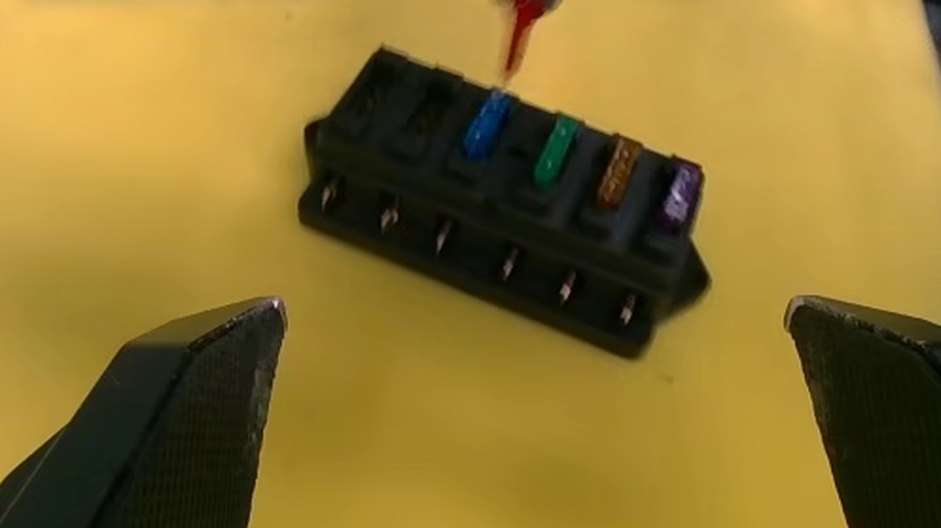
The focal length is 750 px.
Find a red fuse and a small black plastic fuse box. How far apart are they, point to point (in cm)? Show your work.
Red fuse: pixel (612, 184), depth ≈ 17.0 cm
Small black plastic fuse box: pixel (591, 260), depth ≈ 17.1 cm
Gap in the image plane ≈ 1.8 cm
Depth gap = 17.1 − 17.0 = 0.1 cm
Total distance = √(gap in the image plane² + depth gap²) = √(1.8² + 0.1²) = 1.8 cm
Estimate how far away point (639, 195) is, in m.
0.175
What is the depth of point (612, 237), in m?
0.168
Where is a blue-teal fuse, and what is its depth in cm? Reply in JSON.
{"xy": [478, 142], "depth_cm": 17.6}
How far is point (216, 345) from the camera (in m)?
0.078
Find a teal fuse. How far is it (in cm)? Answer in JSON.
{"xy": [550, 165], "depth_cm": 17.2}
